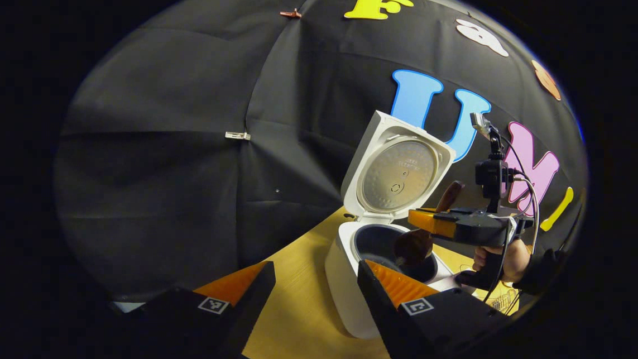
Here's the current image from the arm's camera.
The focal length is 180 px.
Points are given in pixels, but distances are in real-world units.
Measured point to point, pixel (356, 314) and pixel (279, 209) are 642 millimetres apart.
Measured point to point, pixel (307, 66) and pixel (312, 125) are 287 millimetres apart.
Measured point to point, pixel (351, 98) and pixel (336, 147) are 211 millimetres apart.
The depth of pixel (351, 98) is 558 millimetres.
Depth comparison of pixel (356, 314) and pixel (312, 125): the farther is pixel (312, 125).
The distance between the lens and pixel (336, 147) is 650 millimetres.
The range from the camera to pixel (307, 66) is 574 millimetres.
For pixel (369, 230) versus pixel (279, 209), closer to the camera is pixel (369, 230).
